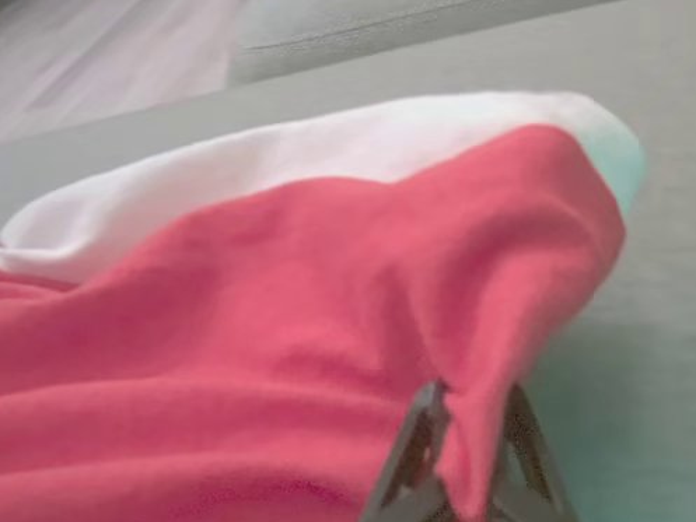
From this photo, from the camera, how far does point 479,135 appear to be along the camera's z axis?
0.401 ft

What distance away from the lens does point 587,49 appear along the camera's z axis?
10.07 inches

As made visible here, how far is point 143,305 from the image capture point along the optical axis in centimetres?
13.2

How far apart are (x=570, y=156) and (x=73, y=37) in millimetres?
2309

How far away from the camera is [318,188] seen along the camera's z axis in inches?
5.00

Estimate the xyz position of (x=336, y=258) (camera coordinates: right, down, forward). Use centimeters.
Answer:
(-0.2, 0.0, 11.7)

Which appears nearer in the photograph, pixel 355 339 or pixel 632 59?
pixel 355 339

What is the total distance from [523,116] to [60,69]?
2.02 metres

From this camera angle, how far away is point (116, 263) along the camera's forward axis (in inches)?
5.34

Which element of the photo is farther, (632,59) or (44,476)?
(632,59)

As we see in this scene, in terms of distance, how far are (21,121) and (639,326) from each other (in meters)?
1.80

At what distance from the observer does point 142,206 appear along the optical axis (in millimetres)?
147

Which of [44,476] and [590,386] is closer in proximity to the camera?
[44,476]

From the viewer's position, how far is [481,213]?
0.332 ft

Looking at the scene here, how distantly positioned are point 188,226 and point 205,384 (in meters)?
0.03

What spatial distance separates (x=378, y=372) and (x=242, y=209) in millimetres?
43

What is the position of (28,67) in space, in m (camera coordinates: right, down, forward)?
(-0.839, -0.506, 2.062)

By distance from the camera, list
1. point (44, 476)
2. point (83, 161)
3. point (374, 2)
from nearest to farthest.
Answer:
point (44, 476) → point (83, 161) → point (374, 2)

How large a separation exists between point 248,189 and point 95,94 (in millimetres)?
1682

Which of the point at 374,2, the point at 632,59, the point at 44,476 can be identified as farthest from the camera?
the point at 374,2

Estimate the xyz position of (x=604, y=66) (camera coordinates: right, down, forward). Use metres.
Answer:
(0.089, -0.068, 0.238)

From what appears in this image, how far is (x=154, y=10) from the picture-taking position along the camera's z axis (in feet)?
6.90

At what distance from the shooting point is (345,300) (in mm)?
114
